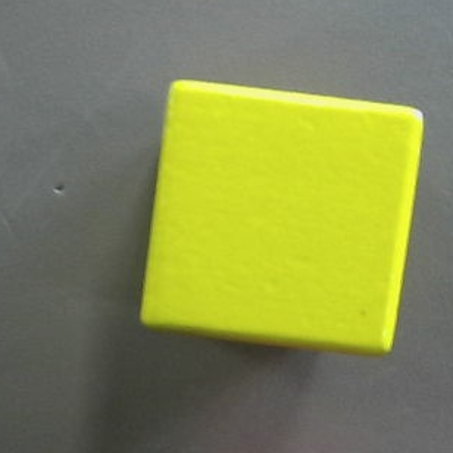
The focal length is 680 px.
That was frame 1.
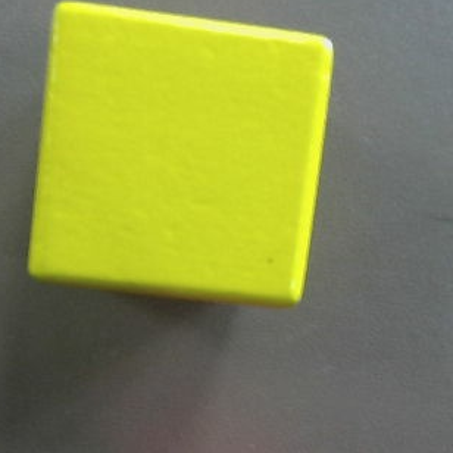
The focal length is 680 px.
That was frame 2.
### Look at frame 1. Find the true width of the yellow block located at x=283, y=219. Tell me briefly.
4.9 centimetres

